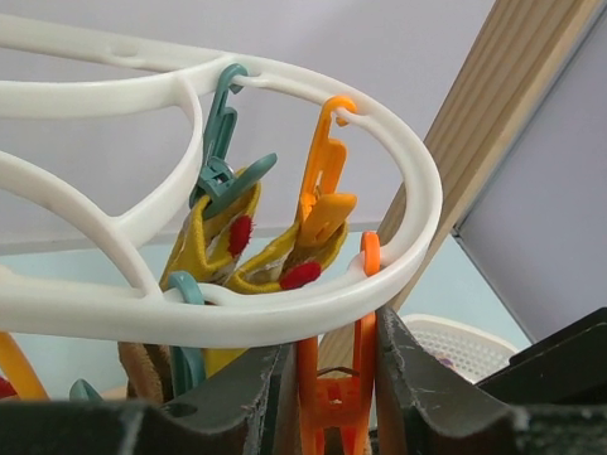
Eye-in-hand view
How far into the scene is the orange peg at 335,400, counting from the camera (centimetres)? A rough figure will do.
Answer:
13cm.
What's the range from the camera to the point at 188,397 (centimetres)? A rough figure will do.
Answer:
8cm.
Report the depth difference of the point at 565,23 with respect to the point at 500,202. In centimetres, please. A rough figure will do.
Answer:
-73cm.
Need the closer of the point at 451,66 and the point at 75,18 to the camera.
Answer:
The point at 75,18.
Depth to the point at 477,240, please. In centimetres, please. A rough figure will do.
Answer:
103cm.
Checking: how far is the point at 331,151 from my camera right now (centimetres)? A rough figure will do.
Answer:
19cm.
